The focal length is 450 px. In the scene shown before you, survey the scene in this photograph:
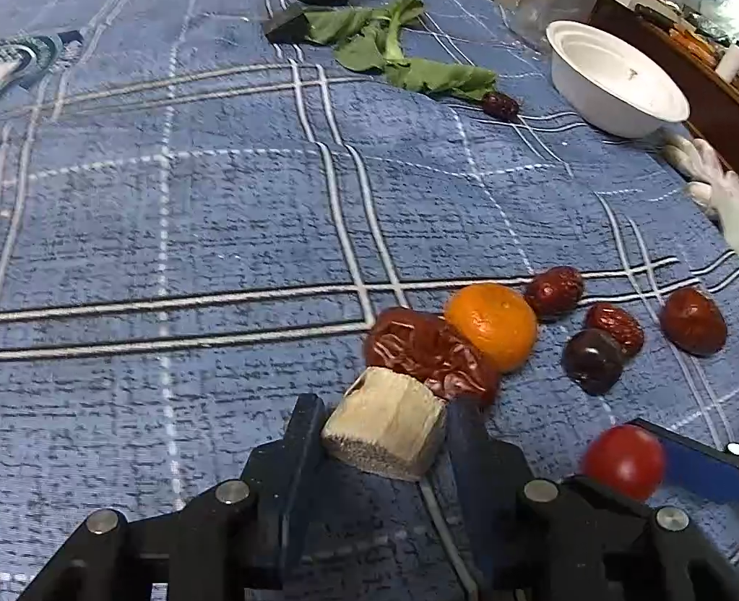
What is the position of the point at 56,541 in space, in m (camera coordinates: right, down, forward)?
(-0.085, 0.065, 0.085)

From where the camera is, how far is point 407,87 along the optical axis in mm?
263

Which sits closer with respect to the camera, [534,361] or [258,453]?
[258,453]

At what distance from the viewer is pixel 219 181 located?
0.568 ft

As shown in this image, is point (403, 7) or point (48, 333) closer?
point (48, 333)

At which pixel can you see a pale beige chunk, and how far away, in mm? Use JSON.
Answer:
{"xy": [386, 433], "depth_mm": 105}

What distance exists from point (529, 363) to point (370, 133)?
142mm

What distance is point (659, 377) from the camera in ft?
0.570

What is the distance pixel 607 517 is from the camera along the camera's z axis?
2.74 inches

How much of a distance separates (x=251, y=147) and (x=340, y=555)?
166 millimetres

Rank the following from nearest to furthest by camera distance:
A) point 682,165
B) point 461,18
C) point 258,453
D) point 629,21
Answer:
point 258,453 < point 682,165 < point 461,18 < point 629,21

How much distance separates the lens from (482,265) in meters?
0.187

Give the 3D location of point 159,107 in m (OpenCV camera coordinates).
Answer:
(-0.110, -0.099, 0.196)

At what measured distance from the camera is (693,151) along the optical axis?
33.3 cm

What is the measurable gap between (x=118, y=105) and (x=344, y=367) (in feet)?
0.604

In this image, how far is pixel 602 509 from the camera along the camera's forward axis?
0.072m

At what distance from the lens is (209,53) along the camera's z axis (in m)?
0.243

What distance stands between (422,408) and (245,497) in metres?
0.051
